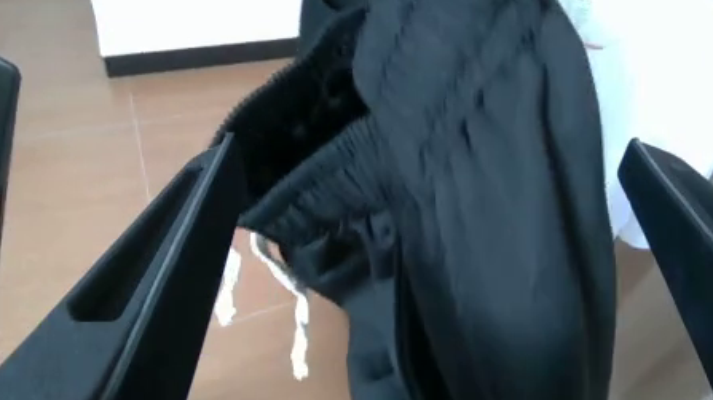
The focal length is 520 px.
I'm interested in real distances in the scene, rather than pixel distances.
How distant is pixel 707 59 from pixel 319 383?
1.056 metres

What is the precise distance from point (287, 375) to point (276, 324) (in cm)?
14.0

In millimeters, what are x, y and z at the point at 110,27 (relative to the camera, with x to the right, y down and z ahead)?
(-828, -585, 1778)

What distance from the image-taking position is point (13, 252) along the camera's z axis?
1364mm

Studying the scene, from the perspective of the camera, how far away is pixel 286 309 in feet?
4.538

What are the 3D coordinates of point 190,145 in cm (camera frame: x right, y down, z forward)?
(-53.2, -17.8, 170.2)

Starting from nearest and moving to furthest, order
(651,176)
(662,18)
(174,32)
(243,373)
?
(651,176) → (662,18) → (243,373) → (174,32)

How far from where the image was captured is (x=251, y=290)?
1414 mm

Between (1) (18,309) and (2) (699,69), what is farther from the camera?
(1) (18,309)

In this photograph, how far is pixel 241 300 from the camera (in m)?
1.373

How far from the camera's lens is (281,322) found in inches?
53.61

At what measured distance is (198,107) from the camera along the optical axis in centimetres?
183.6

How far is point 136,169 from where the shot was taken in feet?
5.276

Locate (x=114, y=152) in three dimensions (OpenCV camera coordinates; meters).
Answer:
(-0.745, -0.150, 1.640)

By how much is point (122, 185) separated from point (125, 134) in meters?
0.220

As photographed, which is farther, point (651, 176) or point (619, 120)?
point (619, 120)

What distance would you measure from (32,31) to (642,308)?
7.162 feet

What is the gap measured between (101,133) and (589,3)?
1553 millimetres

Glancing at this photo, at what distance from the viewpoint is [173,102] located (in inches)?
71.88

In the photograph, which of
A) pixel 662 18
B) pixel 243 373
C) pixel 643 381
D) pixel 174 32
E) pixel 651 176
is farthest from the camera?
pixel 174 32

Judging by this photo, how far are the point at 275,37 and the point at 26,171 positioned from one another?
91.0cm

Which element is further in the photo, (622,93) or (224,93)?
(224,93)

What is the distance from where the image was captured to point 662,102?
1.930 feet
